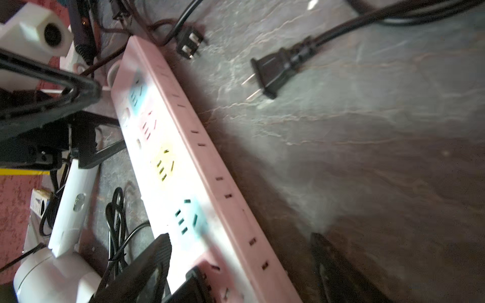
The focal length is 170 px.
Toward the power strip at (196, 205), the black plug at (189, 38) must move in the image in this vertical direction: down.
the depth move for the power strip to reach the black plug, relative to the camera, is farther
